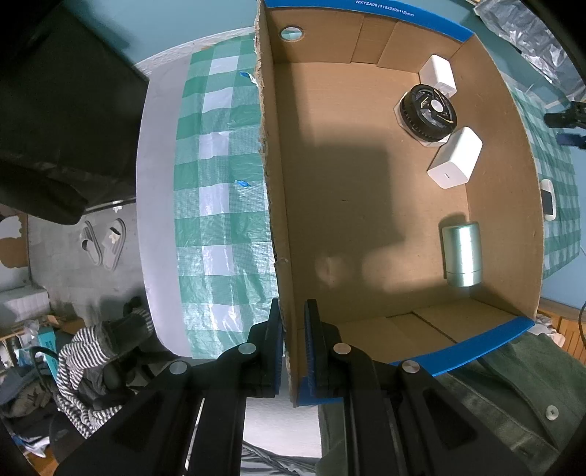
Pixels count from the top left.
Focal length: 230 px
Comparing the black round fan at <429, 112> and the surface at <351, 385>, the more distant object is the black round fan at <429, 112>.
For the surface at <145, 133> versus the pale green cylinder at <462, 255>, the deeper object is the surface at <145, 133>.
The distance separating the black round fan at <429, 112> and the surface at <234, 153> is roughly 0.197 m.
From the lens, the surface at <315, 309> is about 0.109 m away.
The distance from the camera to the surface at <371, 338> is 0.175 m.
The surface at <204, 332> lies at roughly 0.217 m from the camera.
The distance between the camera and the surface at <234, 153> comes out to 0.206 m.
